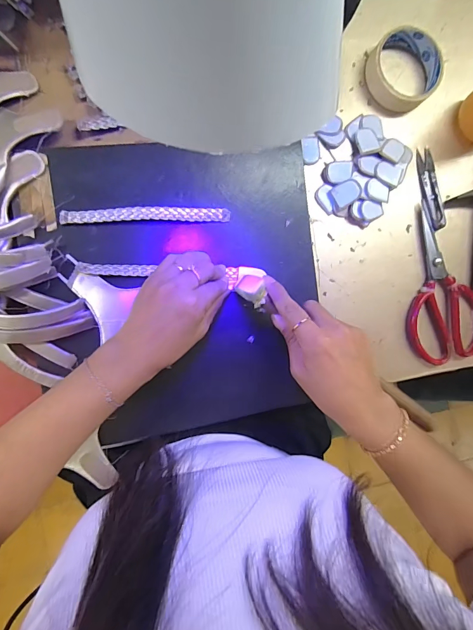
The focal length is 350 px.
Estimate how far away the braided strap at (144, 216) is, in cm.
36.5
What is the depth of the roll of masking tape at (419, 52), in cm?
42.0
